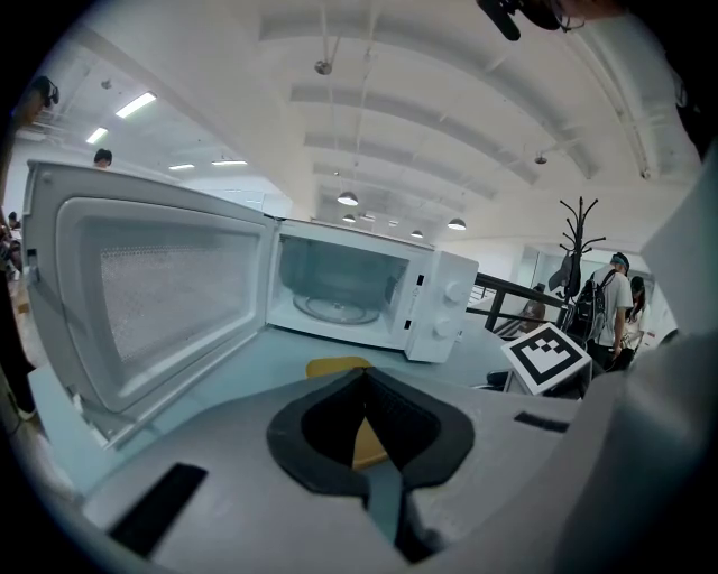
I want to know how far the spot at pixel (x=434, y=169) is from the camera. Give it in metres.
3.91 metres
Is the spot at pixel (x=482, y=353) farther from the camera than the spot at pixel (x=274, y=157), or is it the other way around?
The spot at pixel (x=274, y=157)
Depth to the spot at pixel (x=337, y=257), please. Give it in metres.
0.59 metres
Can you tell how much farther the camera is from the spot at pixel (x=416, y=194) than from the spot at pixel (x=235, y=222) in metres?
5.01 metres
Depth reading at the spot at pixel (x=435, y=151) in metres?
3.28 metres
